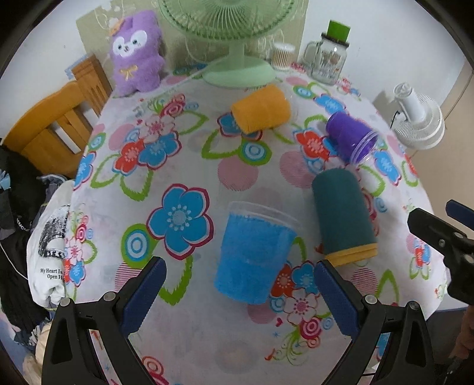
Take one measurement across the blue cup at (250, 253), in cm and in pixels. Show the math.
True size ~ 5.8 cm
Endpoints: (221, 245), (284, 263)
Size in the image = sqrt((284 - 221)**2 + (263 - 245)**2) = 66 px
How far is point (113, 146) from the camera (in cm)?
26.5
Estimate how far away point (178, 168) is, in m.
0.24
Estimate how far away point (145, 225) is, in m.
0.21
